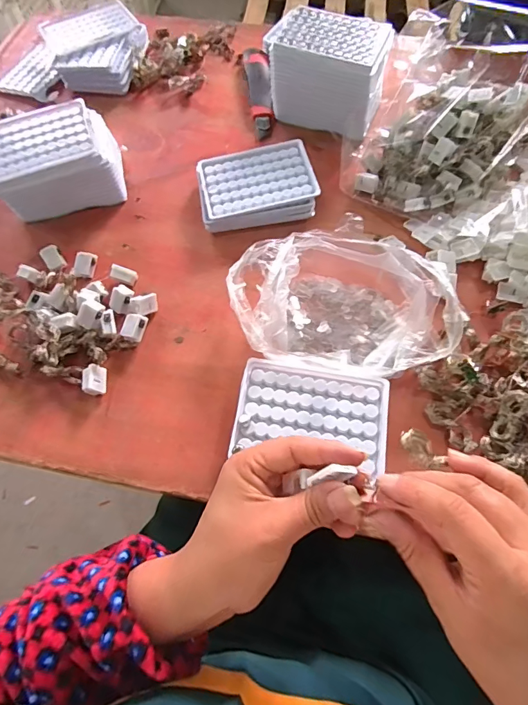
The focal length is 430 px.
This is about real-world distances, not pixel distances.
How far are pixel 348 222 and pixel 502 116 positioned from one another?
229mm

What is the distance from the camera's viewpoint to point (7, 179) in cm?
46.4

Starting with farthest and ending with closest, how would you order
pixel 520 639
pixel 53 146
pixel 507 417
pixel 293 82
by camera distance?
pixel 293 82 > pixel 53 146 > pixel 507 417 > pixel 520 639

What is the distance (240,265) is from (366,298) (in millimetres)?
143

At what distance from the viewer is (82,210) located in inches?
20.75

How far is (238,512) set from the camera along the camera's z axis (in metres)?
0.260

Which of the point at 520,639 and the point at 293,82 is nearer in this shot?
the point at 520,639

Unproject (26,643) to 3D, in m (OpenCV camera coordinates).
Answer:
(-0.144, 0.175, 0.267)

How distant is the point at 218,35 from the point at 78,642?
2.549ft

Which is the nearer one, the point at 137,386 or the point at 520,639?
the point at 520,639

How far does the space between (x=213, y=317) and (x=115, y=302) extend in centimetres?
10.3

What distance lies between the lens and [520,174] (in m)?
0.494

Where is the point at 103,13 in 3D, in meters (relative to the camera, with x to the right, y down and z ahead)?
(-0.239, -0.505, 0.612)

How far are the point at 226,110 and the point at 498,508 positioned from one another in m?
0.586

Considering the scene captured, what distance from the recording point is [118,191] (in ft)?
1.688

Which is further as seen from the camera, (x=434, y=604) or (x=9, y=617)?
(x=9, y=617)

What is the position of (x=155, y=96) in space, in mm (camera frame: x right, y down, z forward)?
(-158, -375, 607)

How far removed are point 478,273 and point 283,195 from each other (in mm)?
237

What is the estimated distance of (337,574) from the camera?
0.449 metres

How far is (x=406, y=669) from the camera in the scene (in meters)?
0.388

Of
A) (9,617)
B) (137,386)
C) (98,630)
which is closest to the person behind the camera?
(98,630)

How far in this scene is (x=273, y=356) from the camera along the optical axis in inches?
15.39

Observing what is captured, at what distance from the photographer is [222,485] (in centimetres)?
27.4
